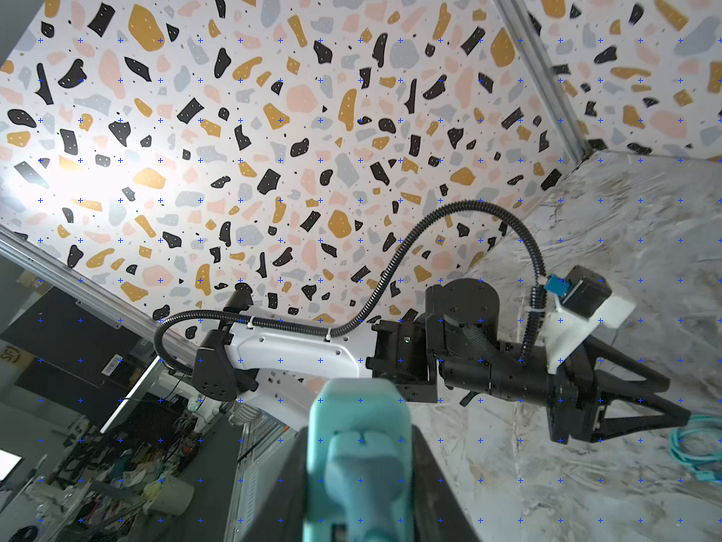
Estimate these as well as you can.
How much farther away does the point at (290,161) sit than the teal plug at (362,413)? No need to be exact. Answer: 598 mm.
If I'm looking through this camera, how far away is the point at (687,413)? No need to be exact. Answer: 259 mm.
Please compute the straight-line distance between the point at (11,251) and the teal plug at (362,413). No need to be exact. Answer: 889 mm.
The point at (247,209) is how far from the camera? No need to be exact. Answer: 694 mm.
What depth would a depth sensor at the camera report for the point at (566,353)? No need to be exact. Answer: 281 mm.
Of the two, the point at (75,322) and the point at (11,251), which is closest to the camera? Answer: The point at (11,251).
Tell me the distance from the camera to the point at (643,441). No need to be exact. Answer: 370 mm.
